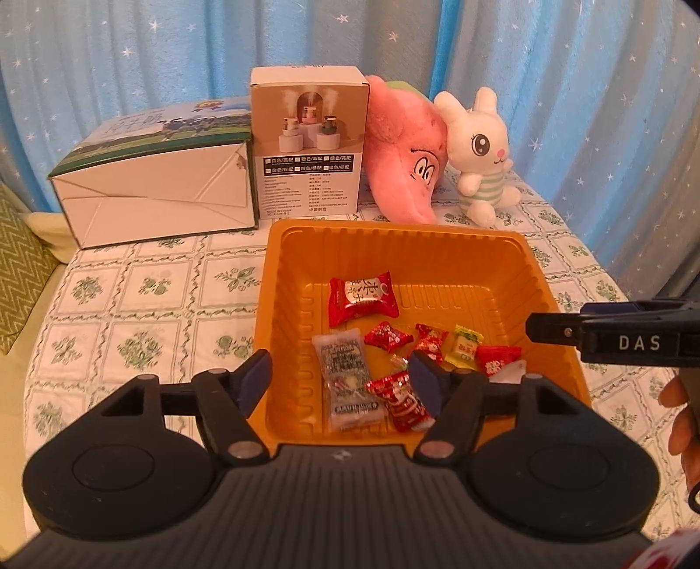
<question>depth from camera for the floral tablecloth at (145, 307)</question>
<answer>Estimated at 31.0 cm.</answer>
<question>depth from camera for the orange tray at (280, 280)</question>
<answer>Estimated at 27.2 cm.</answer>
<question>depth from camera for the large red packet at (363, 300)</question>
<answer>Estimated at 29.9 cm.</answer>
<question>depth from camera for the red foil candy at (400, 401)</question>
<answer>Estimated at 23.4 cm.</answer>
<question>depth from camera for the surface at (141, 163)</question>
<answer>Estimated at 30.7 cm.</answer>
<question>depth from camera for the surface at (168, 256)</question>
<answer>Estimated at 36.4 cm.</answer>
